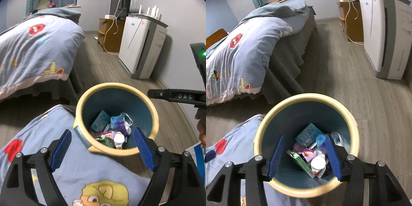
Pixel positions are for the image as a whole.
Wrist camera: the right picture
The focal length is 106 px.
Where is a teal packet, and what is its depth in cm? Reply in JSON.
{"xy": [308, 135], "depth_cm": 40.2}
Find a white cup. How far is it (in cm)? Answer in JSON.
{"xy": [318, 162], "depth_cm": 33.0}
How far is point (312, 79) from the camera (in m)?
0.72
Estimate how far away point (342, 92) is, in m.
0.59
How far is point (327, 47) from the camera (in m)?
0.94
